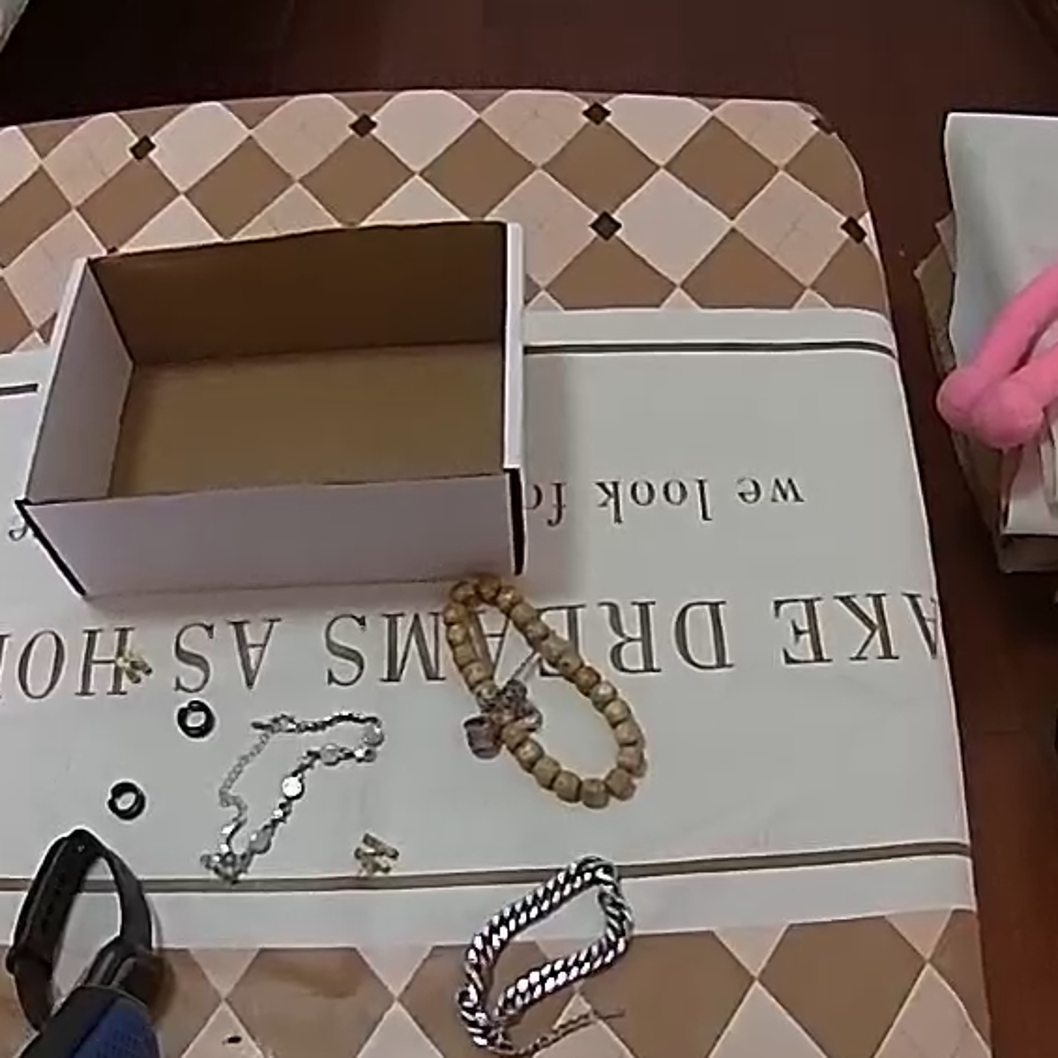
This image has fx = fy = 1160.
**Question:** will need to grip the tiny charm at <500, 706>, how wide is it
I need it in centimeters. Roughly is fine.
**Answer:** 5 cm

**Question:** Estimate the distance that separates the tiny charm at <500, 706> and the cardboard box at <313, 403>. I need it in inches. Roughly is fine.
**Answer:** 6 in

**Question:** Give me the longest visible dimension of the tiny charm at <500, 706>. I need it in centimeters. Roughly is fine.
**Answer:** 9 cm

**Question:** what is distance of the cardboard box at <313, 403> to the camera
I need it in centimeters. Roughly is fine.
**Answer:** 46 cm

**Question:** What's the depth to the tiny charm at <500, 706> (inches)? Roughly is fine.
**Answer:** 16 in

